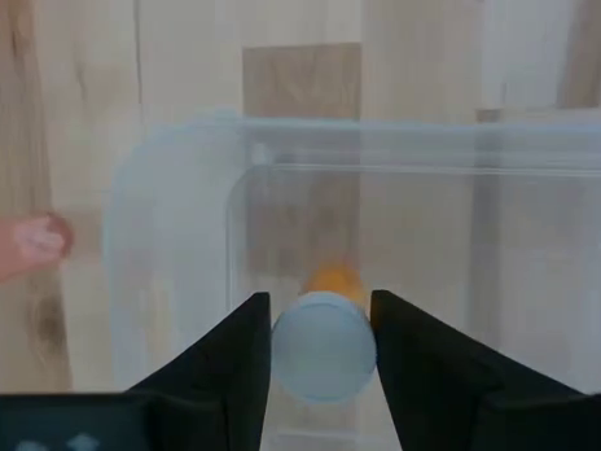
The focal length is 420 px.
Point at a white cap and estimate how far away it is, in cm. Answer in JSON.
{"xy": [321, 349], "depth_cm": 9.5}
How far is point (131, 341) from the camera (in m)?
0.187
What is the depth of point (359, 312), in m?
0.095
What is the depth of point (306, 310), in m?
0.094
